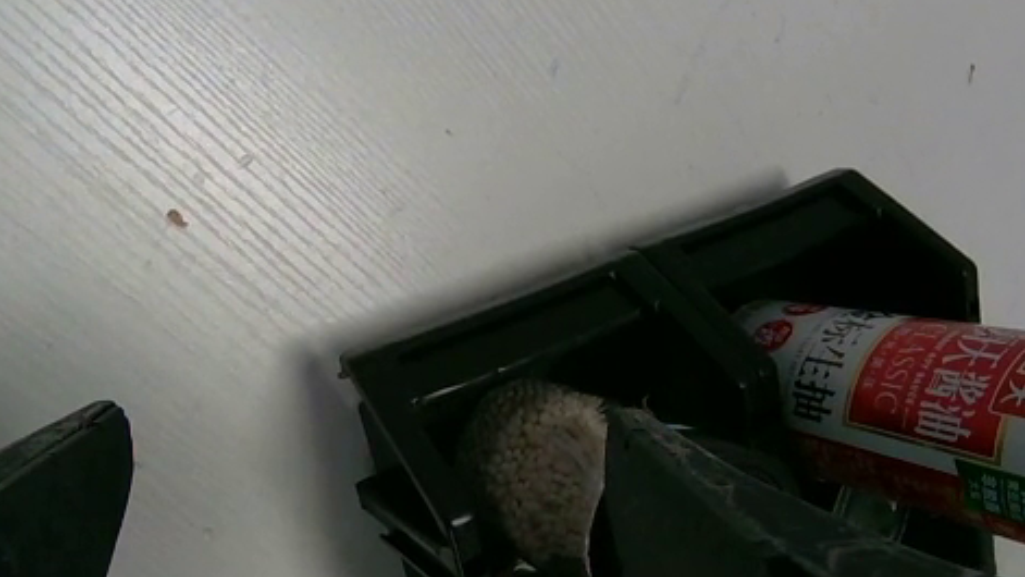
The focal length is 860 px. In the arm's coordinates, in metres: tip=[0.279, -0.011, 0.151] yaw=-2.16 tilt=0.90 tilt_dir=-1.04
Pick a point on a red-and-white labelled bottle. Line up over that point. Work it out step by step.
Red-and-white labelled bottle: at (923, 406)
Spot straight below the gripper: (170, 338)
Error right in the image ≈ 0.198 m
Error up in the image ≈ -0.019 m
Image right, in the arm's axes = (cos(yaw), sin(yaw)) = (cos(-2.16), sin(-2.16)) = (-0.556, -0.831)
Image up, in the arm's axes = (-sin(yaw), cos(yaw)) = (0.831, -0.556)
Move = error right × image right + error up × image up = 0.198 × (-0.556, -0.831) + (-0.019) × (0.831, -0.556) = (-0.126, -0.154) m
New position = tip + move = (0.279, -0.011) + (-0.126, -0.154) = (0.153, -0.165) m
Length of the move = √((-0.126)² + (-0.154)²) = 0.199 m
Lined up to begin with (within 0.02 m)? 0.199 ≥ 0.02, so no
